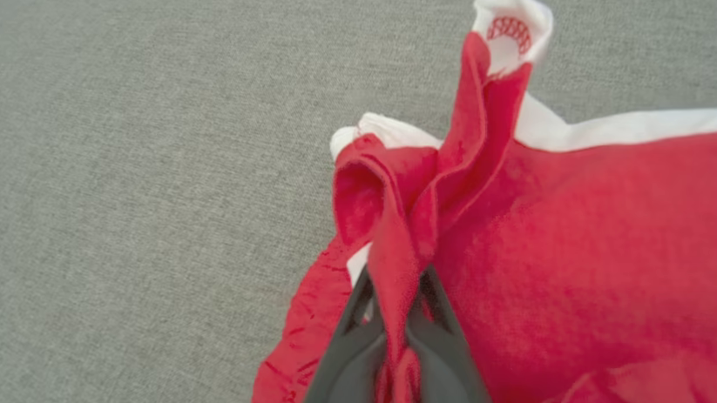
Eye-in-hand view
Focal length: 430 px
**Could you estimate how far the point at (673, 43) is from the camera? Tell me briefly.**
16.9 cm or so.

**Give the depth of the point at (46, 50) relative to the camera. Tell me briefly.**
Somewhere near 28.0 cm.

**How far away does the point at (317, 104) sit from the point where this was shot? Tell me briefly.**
About 19.4 cm from the camera.

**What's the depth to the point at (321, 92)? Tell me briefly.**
19.8 cm, roughly.

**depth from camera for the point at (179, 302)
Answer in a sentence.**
That's 16.6 cm.

